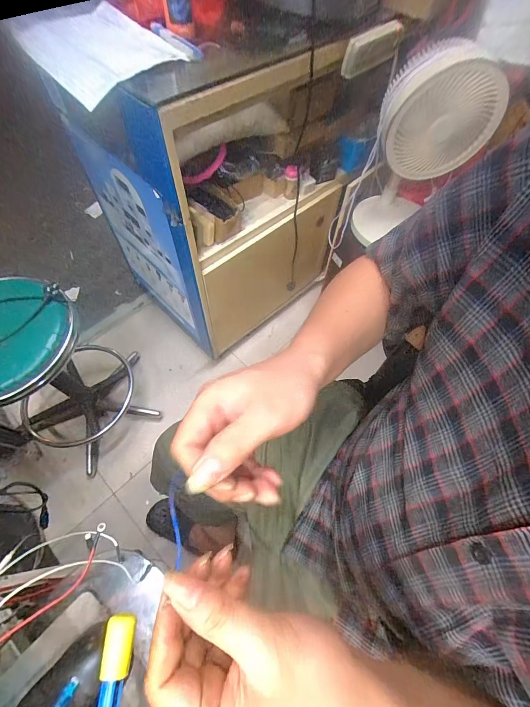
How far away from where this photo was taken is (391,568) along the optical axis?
299mm

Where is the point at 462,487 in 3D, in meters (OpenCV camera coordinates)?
(0.157, 0.107, 0.255)

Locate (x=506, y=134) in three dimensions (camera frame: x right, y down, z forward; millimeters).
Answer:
(679, -615, 902)

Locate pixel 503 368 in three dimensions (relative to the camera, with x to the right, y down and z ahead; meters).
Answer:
(0.183, 0.011, 0.247)

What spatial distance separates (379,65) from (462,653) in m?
1.113

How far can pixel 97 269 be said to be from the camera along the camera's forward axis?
71.83 inches

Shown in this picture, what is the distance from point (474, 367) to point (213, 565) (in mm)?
254

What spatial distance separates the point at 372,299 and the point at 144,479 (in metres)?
1.006

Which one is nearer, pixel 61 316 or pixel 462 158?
pixel 61 316

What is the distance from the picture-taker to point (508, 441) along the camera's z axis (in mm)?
230

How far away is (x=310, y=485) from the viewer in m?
0.458

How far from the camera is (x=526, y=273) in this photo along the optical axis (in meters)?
0.227

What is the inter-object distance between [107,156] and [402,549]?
91.7 centimetres

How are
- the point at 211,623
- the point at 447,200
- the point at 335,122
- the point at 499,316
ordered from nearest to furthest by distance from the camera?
the point at 211,623 < the point at 499,316 < the point at 447,200 < the point at 335,122

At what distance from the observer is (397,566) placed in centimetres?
29.2

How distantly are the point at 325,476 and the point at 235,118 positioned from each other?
0.741 m

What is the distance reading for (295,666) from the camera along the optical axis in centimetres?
17.3

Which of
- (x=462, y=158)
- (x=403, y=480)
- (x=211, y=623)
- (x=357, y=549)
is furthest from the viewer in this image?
(x=462, y=158)

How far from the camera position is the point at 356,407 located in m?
0.508

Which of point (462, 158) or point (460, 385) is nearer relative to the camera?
point (460, 385)

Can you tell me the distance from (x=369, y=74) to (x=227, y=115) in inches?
16.93

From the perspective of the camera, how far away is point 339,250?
116.5 cm

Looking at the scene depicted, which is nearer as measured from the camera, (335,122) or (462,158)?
(462,158)
